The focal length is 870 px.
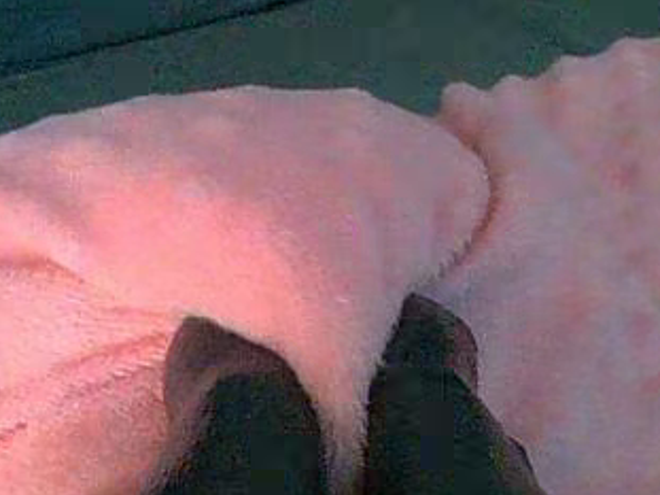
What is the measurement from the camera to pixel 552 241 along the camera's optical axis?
14.2cm

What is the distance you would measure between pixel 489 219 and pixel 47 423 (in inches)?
2.87

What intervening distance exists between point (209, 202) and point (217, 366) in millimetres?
26

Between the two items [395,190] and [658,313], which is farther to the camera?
[658,313]

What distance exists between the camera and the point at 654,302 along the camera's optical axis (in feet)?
0.466

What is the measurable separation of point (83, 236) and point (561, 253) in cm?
7.6

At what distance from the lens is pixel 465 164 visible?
13.1cm

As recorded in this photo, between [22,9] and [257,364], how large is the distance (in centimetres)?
45.7

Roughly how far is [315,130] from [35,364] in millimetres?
49

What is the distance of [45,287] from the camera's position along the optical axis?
0.364 feet

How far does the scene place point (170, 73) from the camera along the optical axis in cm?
48.0

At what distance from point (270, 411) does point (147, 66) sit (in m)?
0.444

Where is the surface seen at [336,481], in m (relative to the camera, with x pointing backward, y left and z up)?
(-0.071, -0.001, -0.020)

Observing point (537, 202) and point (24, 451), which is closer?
point (24, 451)

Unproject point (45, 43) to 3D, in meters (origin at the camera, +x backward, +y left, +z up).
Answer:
(-0.492, 0.165, 0.118)

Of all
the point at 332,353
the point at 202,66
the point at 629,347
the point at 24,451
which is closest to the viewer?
the point at 332,353

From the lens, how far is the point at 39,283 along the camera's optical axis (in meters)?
0.112

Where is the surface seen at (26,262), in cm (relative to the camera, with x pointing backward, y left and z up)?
(-11.5, 4.2, -0.2)

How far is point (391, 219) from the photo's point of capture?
10.6 cm

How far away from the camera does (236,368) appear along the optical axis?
7.9cm

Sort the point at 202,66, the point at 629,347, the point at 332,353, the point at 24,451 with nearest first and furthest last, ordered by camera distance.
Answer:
the point at 332,353
the point at 24,451
the point at 629,347
the point at 202,66

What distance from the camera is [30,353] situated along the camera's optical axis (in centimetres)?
11.0

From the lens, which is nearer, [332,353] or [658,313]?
[332,353]
